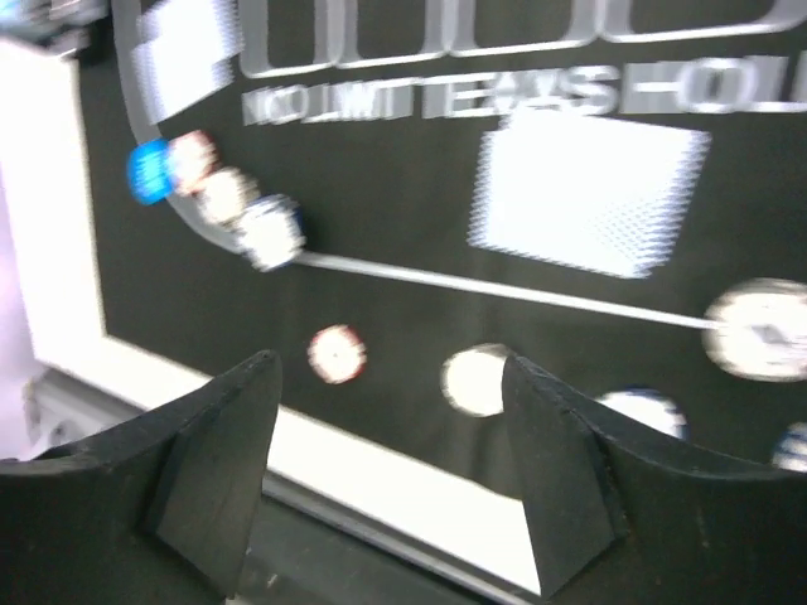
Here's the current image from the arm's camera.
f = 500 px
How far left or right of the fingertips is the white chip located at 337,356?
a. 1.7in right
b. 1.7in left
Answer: b
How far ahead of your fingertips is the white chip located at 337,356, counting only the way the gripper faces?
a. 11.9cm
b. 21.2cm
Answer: a
